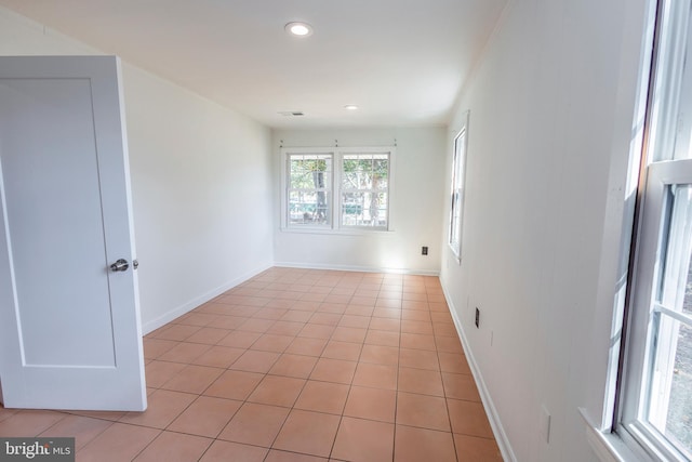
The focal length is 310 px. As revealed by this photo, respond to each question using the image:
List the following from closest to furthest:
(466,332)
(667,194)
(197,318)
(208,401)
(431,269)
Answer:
(667,194) < (208,401) < (466,332) < (197,318) < (431,269)

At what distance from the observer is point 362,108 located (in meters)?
3.98

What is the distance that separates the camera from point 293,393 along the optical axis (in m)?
2.11

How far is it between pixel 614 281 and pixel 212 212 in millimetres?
3900

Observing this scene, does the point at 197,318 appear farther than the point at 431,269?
No

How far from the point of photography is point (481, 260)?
2.29 metres

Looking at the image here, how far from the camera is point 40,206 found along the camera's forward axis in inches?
69.7

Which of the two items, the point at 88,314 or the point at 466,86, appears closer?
the point at 88,314

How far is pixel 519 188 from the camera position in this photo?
156cm

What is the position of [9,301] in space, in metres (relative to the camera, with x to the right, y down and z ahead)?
(-1.94, 0.41, 1.81)

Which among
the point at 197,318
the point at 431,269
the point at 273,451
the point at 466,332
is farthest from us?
the point at 431,269

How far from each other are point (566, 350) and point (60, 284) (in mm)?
2519

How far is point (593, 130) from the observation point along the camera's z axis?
3.08 ft

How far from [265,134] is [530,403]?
4990mm

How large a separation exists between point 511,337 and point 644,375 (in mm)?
835

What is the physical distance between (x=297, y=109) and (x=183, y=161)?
5.20 ft

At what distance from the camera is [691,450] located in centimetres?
68

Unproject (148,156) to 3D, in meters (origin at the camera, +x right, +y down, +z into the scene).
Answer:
(-1.84, -0.70, 2.93)

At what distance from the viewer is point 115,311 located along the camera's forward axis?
1834 mm

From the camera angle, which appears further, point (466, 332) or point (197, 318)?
point (197, 318)

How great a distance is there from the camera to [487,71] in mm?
2262

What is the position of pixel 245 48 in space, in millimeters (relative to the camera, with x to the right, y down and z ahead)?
(-747, -1364, 2342)

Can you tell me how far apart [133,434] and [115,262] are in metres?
0.96
